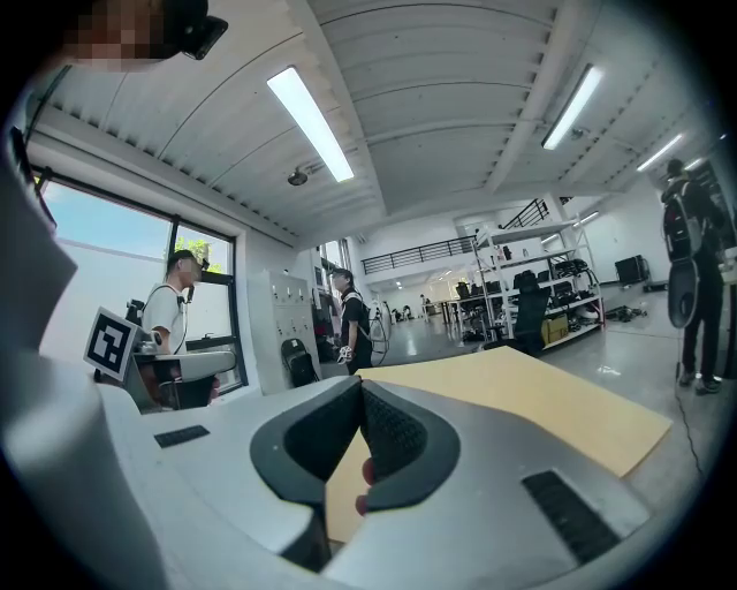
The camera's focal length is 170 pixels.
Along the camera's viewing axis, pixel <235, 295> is two hundred nine centimetres out.
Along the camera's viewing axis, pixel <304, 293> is two hundred sixty-two centimetres out.
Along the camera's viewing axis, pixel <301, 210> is two hundred forty-six centimetres out.
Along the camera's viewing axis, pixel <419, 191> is two hundred forty-eight centimetres out.
